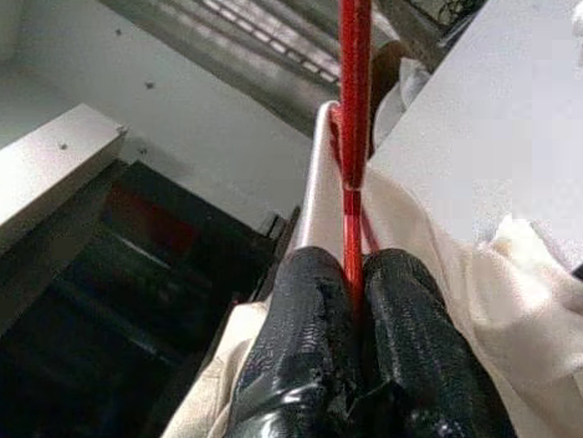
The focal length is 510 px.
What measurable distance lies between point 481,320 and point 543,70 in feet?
0.958

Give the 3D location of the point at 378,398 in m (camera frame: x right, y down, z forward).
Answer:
(0.011, 0.023, 0.062)

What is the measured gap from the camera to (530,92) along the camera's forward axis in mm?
458

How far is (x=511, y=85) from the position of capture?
515mm

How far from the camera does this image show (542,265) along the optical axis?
285 mm

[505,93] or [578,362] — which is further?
[505,93]

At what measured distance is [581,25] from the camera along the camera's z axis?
15.35 inches

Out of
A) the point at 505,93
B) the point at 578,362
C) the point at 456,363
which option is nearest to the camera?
the point at 456,363

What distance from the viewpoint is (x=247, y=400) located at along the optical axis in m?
0.061

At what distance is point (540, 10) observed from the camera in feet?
1.856

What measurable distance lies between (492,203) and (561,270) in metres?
0.135

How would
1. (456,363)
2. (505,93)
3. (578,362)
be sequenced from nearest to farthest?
(456,363) < (578,362) < (505,93)

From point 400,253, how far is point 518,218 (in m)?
0.298

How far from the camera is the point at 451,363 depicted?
0.203 feet

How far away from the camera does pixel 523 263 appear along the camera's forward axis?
29.7cm

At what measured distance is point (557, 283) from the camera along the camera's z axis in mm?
266

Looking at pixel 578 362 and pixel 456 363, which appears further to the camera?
pixel 578 362

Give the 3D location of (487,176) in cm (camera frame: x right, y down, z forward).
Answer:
(17.6, -3.8, 43.9)

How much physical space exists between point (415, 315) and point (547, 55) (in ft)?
1.608

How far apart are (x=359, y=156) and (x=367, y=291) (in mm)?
22

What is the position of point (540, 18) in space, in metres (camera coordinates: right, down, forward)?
(0.279, -0.225, 0.549)
